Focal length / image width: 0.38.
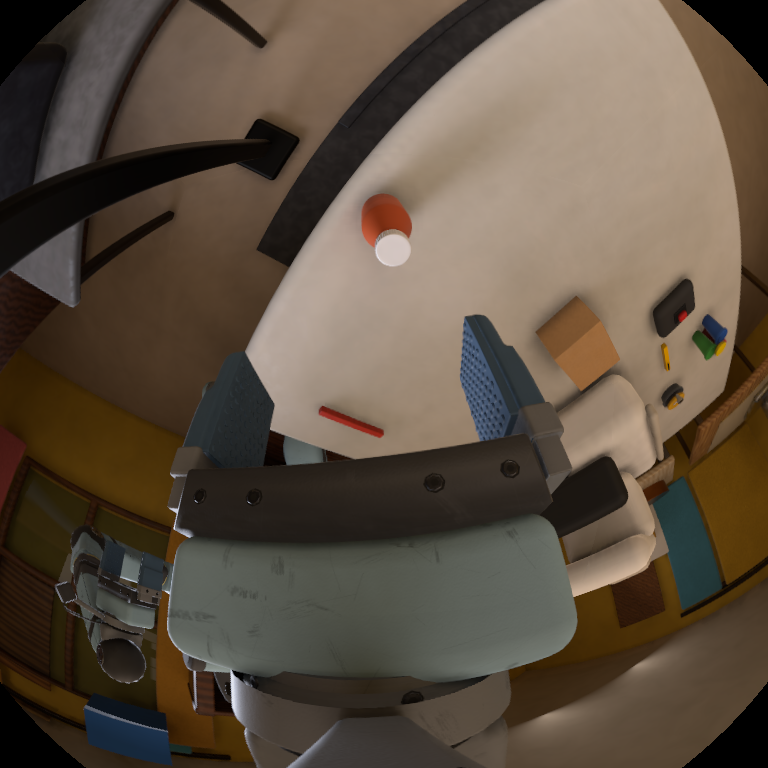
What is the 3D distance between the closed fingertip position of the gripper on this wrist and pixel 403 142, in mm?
358

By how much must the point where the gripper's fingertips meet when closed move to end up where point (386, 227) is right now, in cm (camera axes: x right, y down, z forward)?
(1.5, -14.9, 13.7)

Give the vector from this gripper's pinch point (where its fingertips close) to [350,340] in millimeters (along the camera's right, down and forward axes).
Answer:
(-50, -72, 408)

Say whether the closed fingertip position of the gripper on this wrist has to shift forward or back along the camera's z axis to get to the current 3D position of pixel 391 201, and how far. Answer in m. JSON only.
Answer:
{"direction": "forward", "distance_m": 0.174}

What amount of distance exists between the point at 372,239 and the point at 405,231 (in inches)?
1.43

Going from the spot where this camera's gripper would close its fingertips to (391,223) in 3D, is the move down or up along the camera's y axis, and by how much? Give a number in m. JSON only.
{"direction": "up", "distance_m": 0.156}

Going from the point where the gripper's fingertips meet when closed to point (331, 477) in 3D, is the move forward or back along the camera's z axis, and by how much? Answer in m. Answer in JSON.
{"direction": "back", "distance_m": 0.065}

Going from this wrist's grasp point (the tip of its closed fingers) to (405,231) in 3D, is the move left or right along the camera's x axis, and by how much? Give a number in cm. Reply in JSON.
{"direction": "right", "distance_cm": 3.5}

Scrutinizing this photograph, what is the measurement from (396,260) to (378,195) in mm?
156

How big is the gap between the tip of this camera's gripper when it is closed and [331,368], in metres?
0.47

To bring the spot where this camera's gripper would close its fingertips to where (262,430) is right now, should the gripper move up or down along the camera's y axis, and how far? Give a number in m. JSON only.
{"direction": "down", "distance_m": 0.030}

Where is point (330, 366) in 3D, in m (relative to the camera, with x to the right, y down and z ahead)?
(-0.107, -0.035, 0.581)

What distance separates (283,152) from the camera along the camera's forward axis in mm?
775

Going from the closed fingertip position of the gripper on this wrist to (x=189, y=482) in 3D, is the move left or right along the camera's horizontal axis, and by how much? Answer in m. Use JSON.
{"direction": "left", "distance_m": 0.043}

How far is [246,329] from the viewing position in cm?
136.8

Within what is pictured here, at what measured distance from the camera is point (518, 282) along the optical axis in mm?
464

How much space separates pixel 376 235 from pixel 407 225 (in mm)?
42

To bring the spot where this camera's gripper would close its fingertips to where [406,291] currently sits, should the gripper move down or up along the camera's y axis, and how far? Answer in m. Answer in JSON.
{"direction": "up", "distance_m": 0.146}

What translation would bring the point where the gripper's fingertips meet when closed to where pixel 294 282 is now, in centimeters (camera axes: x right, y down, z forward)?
(-13.5, -15.7, 31.5)

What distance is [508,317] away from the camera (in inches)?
20.42
